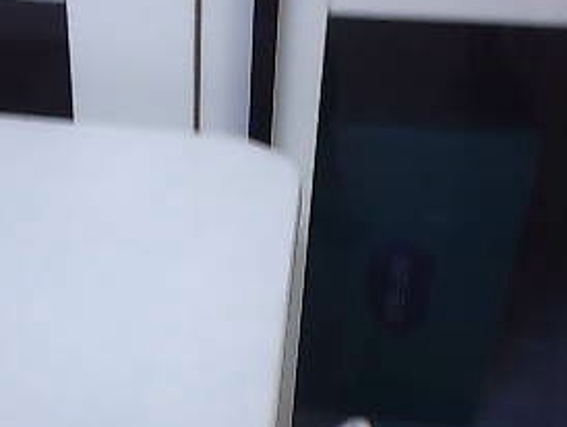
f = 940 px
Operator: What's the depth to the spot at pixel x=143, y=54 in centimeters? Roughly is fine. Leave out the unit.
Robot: 54
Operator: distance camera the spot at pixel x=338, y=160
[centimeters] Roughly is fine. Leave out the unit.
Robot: 58
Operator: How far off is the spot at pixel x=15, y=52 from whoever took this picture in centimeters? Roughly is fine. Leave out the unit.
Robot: 54
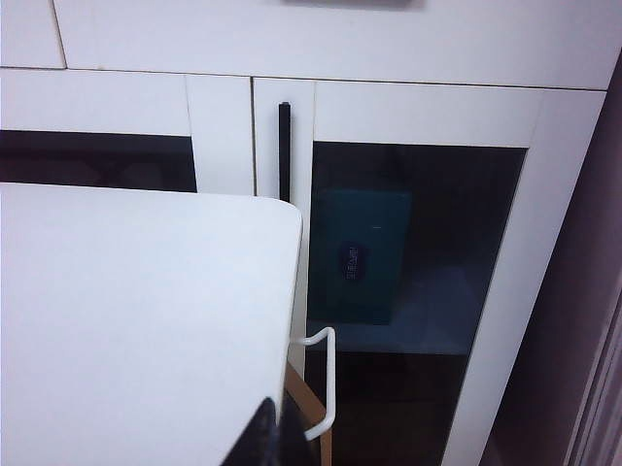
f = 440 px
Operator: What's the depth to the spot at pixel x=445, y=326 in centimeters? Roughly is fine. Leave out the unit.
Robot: 70
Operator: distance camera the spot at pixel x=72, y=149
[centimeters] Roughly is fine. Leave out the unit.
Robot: 53
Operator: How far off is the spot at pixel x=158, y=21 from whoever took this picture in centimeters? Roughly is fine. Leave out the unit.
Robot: 46
